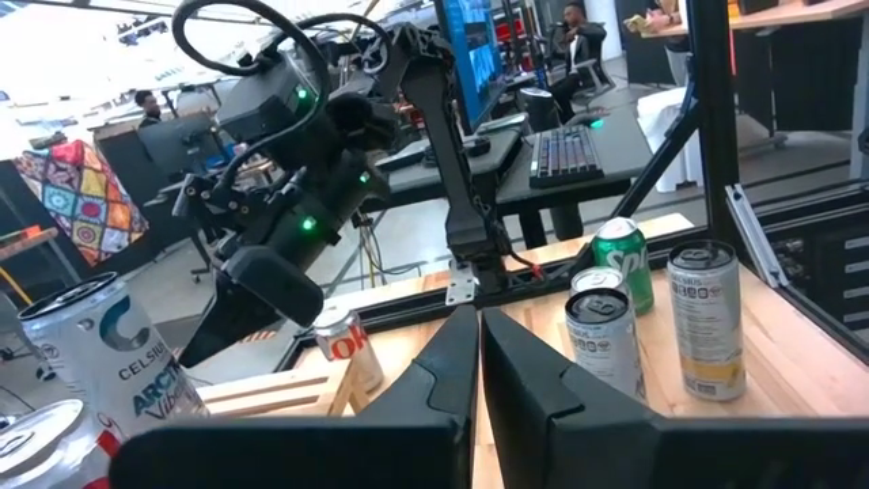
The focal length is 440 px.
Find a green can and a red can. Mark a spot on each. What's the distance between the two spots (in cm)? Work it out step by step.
Green can: pixel (619, 239), depth ≈ 55.6 cm
Red can: pixel (342, 338), depth ≈ 59.0 cm
Offset across the image ≈ 38.2 cm
Depth offset = 59.0 − 55.6 = 3.4 cm
Straight-line distance = √(offset across the image² + depth offset²) = √(38.2² + 3.4²) = 38.4 cm
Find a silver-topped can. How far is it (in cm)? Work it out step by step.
Position in the image: (602, 323)
Opposite edges: (575, 352), (636, 342)
Apparent span = √((636 − 575)² + (352 − 342)²) = 62 px
Real span ≈ 5.1 cm
Distance = focal length × real span / apparent span = 440 × 5.1 / 62 = 36.2 cm
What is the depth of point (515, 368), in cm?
7.3
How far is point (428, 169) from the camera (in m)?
1.17
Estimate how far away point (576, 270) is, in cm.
69.8
